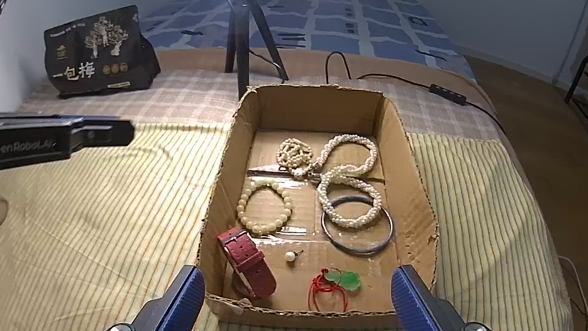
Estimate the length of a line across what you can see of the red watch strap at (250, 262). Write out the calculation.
True size ~ 2.4 cm
Edge pixels: (234, 271), (264, 255)
Size in the image = sqrt((264 - 234)**2 + (271 - 255)**2) = 34 px
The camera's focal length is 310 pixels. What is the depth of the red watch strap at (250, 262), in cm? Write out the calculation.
Depth = focal length * true size / size in the image = 310 * 2.4 / 34 = 21.9 cm
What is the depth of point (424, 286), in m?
0.095
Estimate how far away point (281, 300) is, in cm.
24.3
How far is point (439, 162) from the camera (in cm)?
36.2
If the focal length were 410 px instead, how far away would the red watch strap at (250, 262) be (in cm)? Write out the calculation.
Depth = focal length * true size / size in the image = 410 * 2.4 / 34 = 28.9 cm
